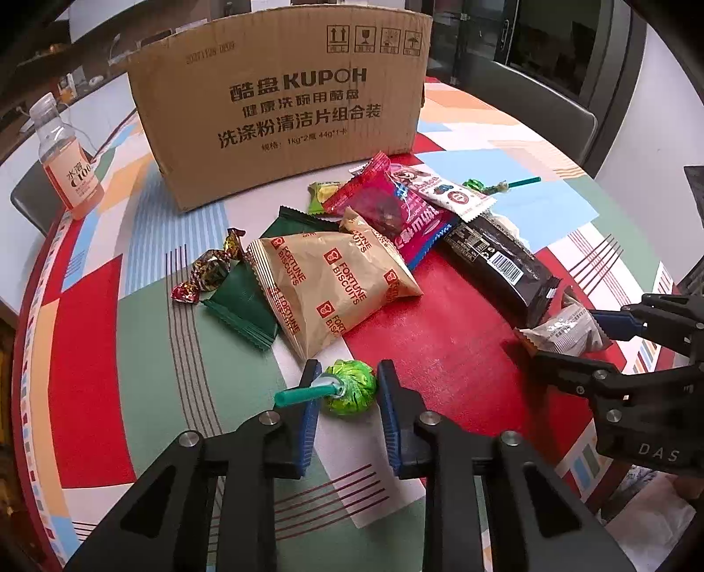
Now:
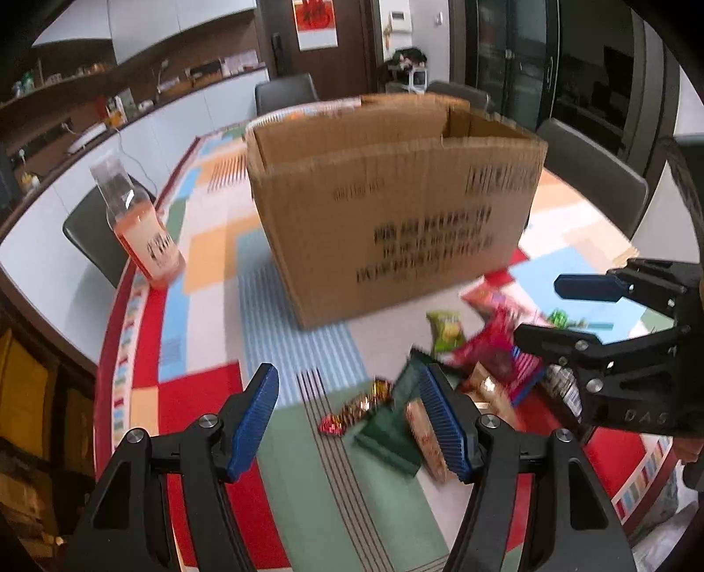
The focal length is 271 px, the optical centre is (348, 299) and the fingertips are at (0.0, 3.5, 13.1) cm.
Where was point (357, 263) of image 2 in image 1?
[218, 128]
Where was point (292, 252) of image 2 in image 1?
[158, 126]
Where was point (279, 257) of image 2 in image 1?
[149, 136]
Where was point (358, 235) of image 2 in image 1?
[215, 97]
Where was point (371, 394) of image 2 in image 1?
[221, 249]
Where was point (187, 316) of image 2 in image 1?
[93, 231]
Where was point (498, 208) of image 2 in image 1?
[376, 71]
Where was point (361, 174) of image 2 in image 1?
[210, 37]
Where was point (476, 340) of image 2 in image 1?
[350, 187]
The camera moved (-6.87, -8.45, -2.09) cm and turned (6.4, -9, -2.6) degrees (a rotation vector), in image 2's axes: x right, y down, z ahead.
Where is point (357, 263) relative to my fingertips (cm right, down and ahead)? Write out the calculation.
Same point in image 1: (218, 128)
Lens distortion: too large to triangulate
Depth ≈ 19.3 cm
Right of the camera = (x - centre x) · depth / focal length = (357 - 348) · 19.3 / 271 = 0.6 cm
Down from the camera = (y - centre y) · depth / focal length = (263 - 299) · 19.3 / 271 = -2.6 cm
From the fingertips = (right, down, depth) - fingertips = (0.6, -2.6, 19.3) - (0.0, 3.5, 13.1) = (0.6, -6.1, 6.2) cm
Would closing now pinch that exact spot? no
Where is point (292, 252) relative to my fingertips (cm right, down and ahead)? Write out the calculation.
Same point in image 1: (158, 126)
Lens distortion: too large to triangulate
Depth ≈ 16.9 cm
Right of the camera = (x - centre x) · depth / focal length = (292 - 348) · 16.9 / 271 = -3.5 cm
Down from the camera = (y - centre y) · depth / focal length = (252 - 299) · 16.9 / 271 = -2.9 cm
From the fingertips = (right, down, depth) - fingertips = (-3.5, -2.9, 16.9) - (0.0, 3.5, 13.1) = (-3.5, -6.4, 3.8) cm
Would closing now pinch that exact spot? no
